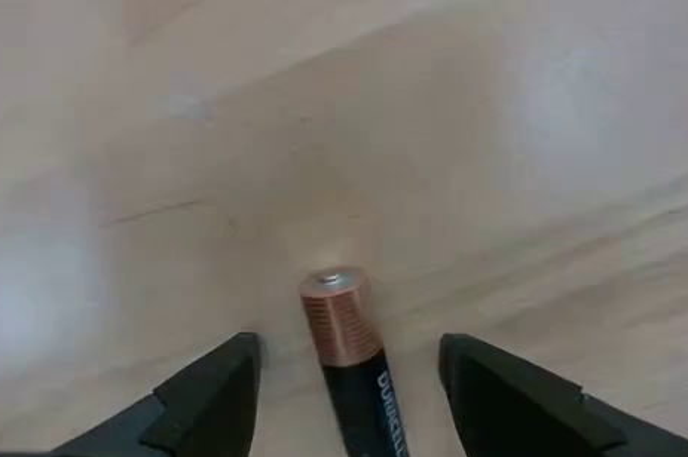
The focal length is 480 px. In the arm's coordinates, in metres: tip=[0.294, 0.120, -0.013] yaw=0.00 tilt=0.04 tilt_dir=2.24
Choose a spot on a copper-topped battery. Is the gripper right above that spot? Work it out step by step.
Copper-topped battery: at (355, 377)
Where the gripper would land: (359, 355)
Gap right in the picture: about -0.001 m
Gap up in the picture: about 0.000 m
Picture right, in the arm's axes = (cos(yaw), sin(yaw)) = (cos(0.00), sin(0.00)) = (1.000, 0.000)
Picture up, in the arm's axes = (-sin(yaw), cos(yaw)) = (0.000, 1.000)
Move = gap right * picture right + gap up * picture up = -0.001 * (1.000, 0.000) + 0.000 * (0.000, 1.000) = (-0.001, 0.000) m
Goal = tip + move = (0.294, 0.120) + (-0.001, 0.000) = (0.293, 0.120) m
Distance to move = sqrt((-0.001)^2 + 0.000^2) = 0.001 m
Lined up (within 0.02 m)? 0.001 < 0.02, so yes
